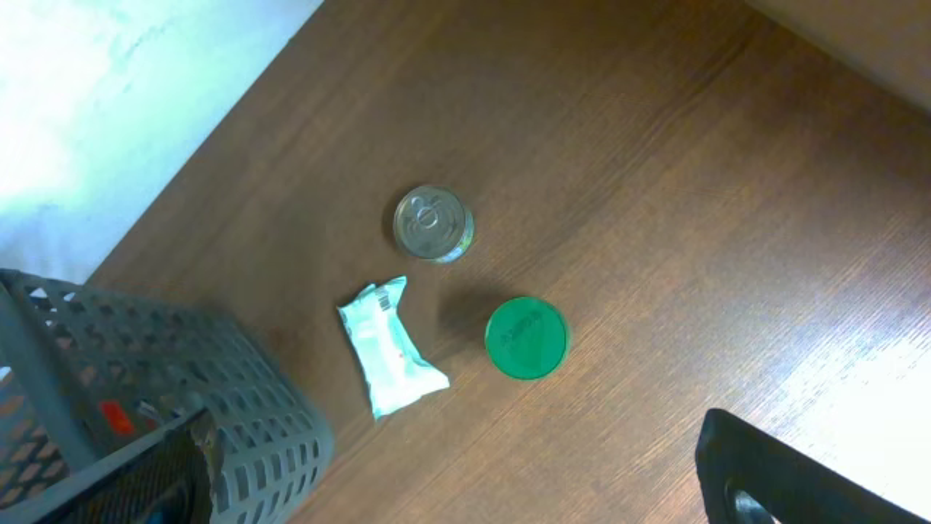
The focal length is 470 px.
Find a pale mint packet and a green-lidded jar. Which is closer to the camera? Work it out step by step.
Pale mint packet: pixel (402, 377), depth ≈ 45.2 cm
Green-lidded jar: pixel (528, 335), depth ≈ 37.5 cm
Comparison: 37.5 < 45.2
Closer: green-lidded jar
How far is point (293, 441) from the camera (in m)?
0.412
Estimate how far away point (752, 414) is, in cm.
39.8
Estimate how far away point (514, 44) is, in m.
0.503
